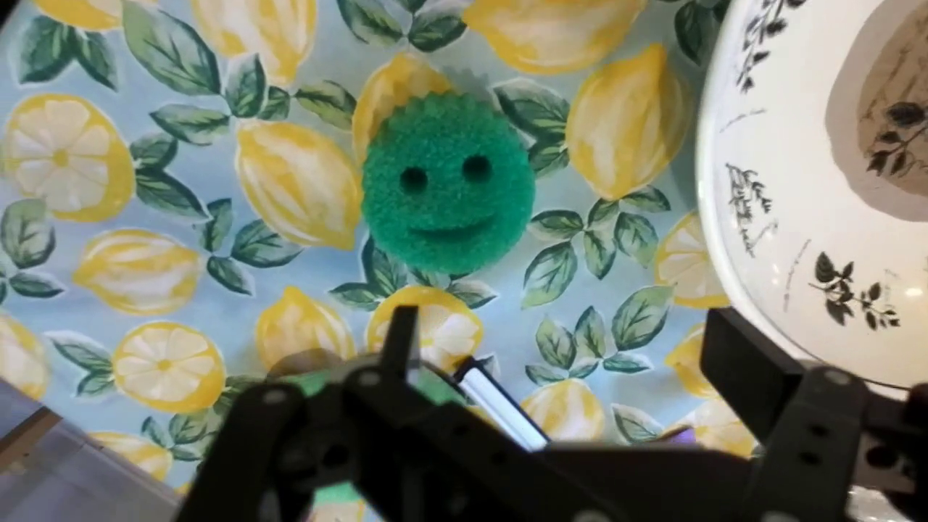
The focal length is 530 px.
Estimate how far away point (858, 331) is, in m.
0.314
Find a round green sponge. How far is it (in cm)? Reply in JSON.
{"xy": [449, 176], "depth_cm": 28.1}
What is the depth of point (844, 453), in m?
0.085
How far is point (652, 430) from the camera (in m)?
0.389
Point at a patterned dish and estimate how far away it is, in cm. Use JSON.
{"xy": [813, 167], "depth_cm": 30.5}
